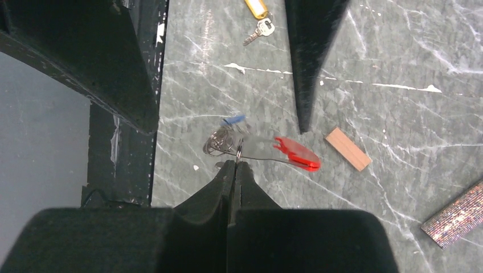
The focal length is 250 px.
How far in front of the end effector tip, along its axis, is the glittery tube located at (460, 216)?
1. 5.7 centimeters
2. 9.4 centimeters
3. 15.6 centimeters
1.
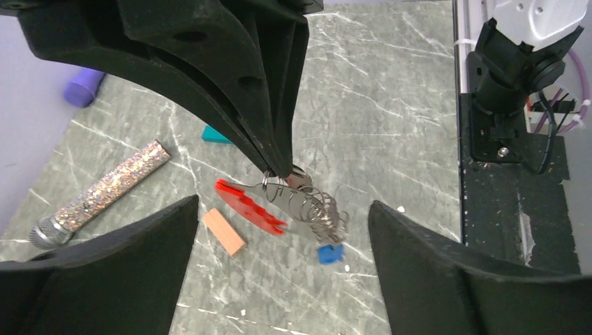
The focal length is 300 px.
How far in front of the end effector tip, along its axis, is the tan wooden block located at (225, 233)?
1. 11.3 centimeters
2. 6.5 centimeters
1.
